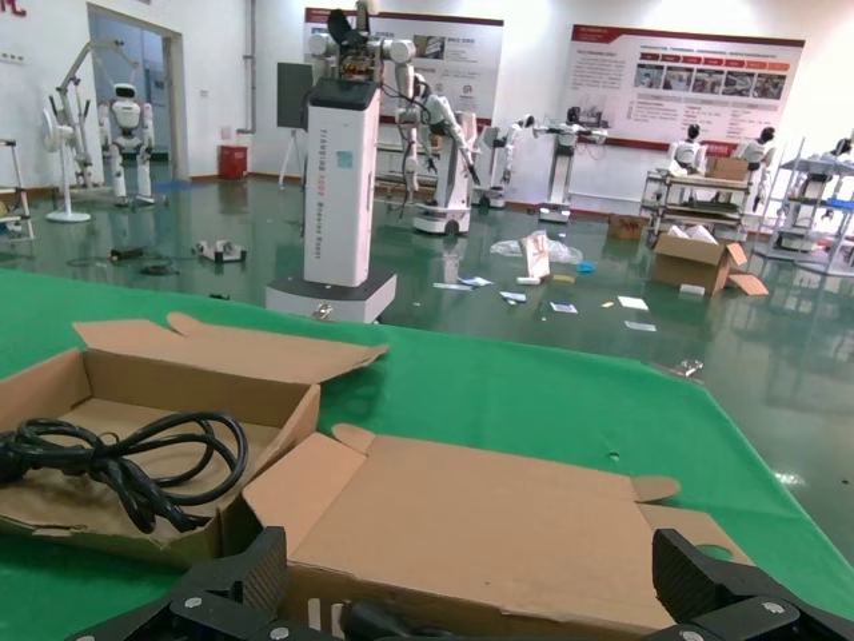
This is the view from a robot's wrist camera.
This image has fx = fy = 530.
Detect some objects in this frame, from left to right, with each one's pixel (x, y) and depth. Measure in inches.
- white standing fan: [55, 136]; 188.6 in
- black power cable: [68, 448]; 14.6 in
- open cardboard box: [132, 374]; 20.0 in
- white humanoid robot: [135, 122]; 205.4 in
- red bin: [232, 159]; 262.8 in
- white humanoid robot: [338, 278]; 104.2 in
- white humanoid robot: [449, 210]; 223.4 in
- red and white poster: [458, 56]; 256.1 in
- open cardboard box: [465, 541]; 13.3 in
- white humanoid robot: [493, 194]; 268.8 in
- white mobile robot: [555, 208]; 264.7 in
- clear plastic bag: [559, 253]; 202.6 in
- red and white poster: [646, 87]; 244.5 in
- open cardboard box: [678, 262]; 181.1 in
- white humanoid robot: [759, 152]; 215.5 in

